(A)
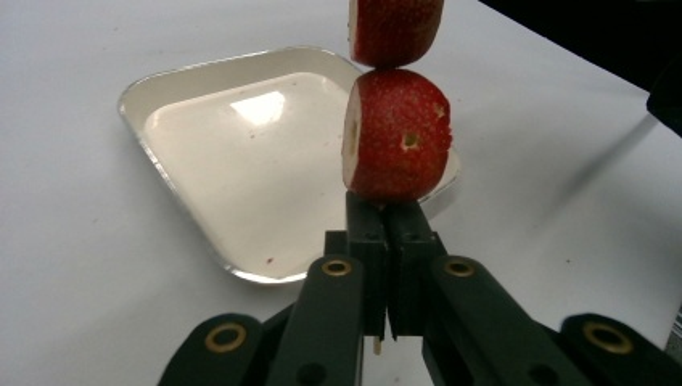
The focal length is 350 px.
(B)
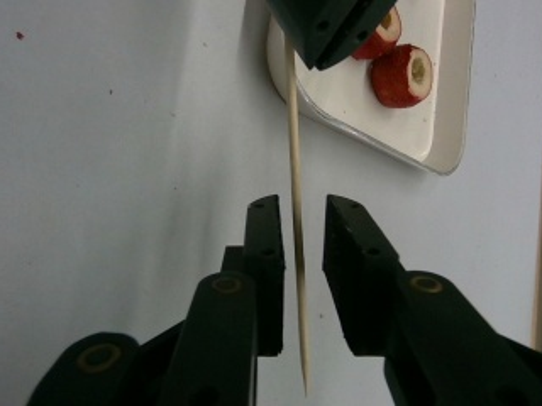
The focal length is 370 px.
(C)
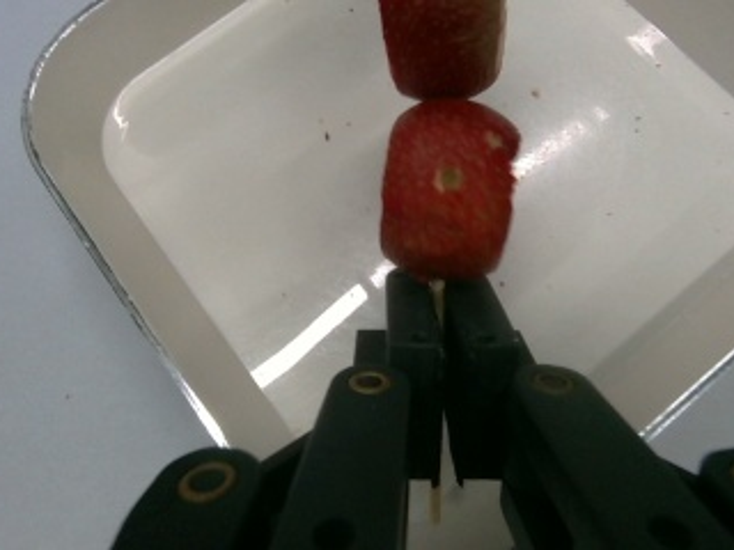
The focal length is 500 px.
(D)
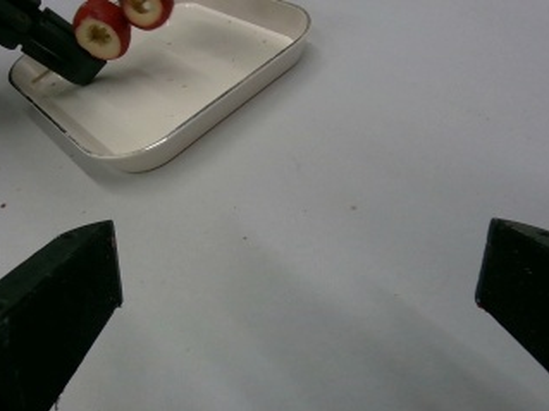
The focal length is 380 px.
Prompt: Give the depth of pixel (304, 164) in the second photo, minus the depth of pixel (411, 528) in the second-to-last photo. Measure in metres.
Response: 0.064

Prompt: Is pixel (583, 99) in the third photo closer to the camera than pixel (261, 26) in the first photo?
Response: Yep

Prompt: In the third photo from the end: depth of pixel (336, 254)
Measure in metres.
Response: 0.092

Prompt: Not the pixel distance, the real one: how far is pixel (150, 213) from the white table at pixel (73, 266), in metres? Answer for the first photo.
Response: 0.036

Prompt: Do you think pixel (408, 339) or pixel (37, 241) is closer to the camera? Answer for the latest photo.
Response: pixel (408, 339)

